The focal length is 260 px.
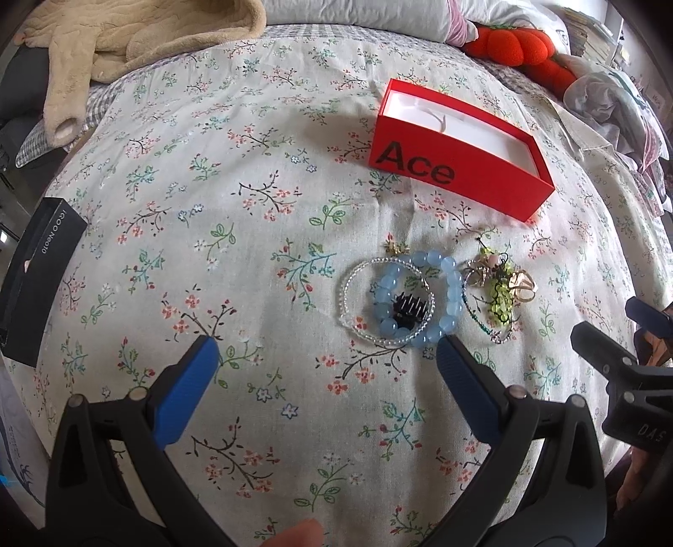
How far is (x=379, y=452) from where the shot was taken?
12.2cm

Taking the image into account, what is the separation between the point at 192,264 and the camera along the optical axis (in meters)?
0.177

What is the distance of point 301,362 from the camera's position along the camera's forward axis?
0.150 meters

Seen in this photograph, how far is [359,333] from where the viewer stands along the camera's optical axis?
0.162 meters

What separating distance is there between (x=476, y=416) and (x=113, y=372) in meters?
0.216

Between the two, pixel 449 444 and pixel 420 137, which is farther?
pixel 420 137

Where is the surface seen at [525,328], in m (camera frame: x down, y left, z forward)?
(0.050, -0.158, 0.155)

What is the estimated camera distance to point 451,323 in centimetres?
15.8

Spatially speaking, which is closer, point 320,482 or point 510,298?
point 320,482

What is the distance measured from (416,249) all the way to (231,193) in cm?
15.8

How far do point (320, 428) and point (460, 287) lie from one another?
0.431 feet

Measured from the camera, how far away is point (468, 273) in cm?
17.2

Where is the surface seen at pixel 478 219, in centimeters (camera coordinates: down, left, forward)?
(-4.2, -13.9, 20.4)

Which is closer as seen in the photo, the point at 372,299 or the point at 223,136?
the point at 372,299

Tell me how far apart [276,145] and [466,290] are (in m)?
0.214

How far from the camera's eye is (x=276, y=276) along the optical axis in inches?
7.05

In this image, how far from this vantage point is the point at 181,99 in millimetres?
322

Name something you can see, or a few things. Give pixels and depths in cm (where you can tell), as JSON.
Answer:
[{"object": "clear bead bracelet", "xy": [348, 294]}, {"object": "blue bead bracelet", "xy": [452, 290]}, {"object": "black hair clip", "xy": [410, 309], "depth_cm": 16.0}, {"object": "open red box", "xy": [458, 168], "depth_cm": 19.2}, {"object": "black box", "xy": [40, 274]}]
